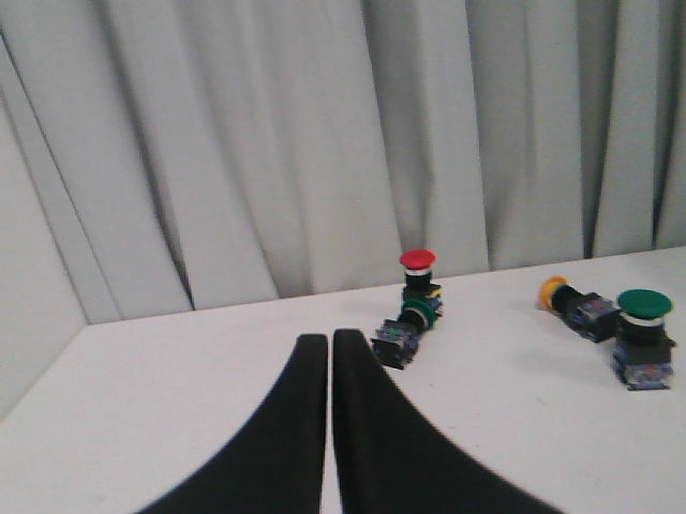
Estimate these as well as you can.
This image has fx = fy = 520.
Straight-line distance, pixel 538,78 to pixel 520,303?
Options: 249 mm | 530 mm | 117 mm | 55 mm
249 mm
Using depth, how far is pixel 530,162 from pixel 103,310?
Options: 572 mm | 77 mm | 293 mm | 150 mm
572 mm
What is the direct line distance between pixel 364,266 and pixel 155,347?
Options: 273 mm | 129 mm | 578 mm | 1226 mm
273 mm
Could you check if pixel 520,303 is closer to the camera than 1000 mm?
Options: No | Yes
Yes
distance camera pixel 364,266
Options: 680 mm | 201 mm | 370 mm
680 mm
